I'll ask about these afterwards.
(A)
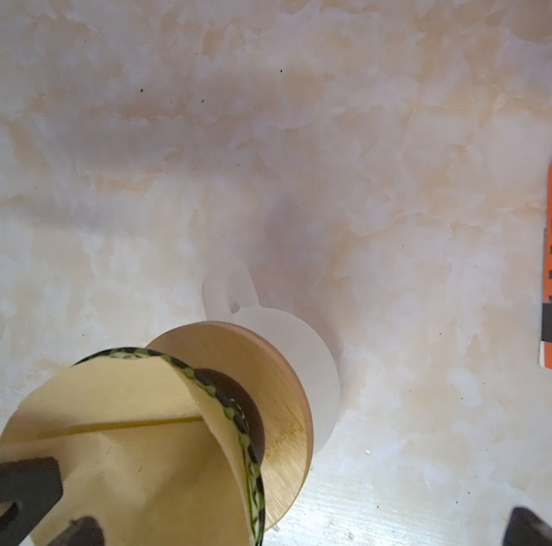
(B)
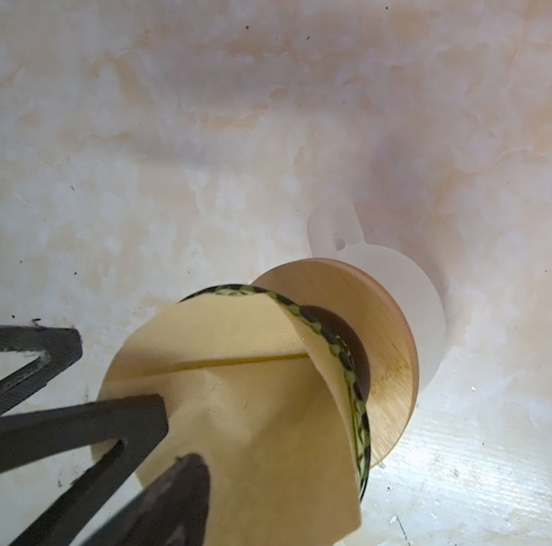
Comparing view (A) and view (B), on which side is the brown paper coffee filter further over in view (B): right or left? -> Right.
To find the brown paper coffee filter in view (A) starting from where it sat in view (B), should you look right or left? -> Left.
